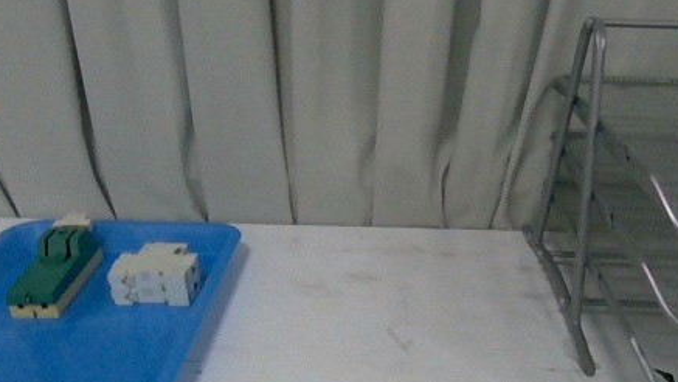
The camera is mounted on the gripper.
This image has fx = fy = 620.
[request] Mirror this picture across its horizontal midline: is the green-and-cream switch now left or right of centre?
[reply] left
[request] If you trim the photo inward from its left edge, which gets cut off first, the white block at pixel (154, 277) or the green-and-cream switch?
[reply] the green-and-cream switch
